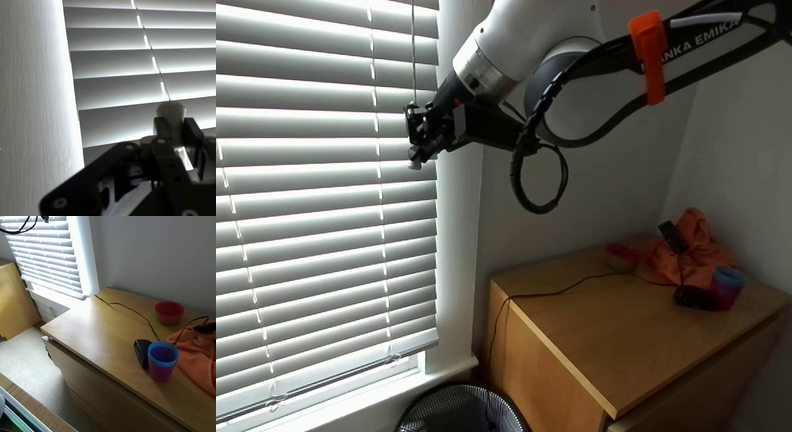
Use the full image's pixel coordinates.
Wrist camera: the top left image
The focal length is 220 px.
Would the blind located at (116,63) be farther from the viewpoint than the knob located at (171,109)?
yes

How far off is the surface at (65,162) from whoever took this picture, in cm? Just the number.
26.0

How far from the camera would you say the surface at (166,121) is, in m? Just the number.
0.157

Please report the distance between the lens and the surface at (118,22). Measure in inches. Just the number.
13.1

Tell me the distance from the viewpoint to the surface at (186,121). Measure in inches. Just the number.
6.1

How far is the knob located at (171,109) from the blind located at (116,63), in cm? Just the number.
14.4

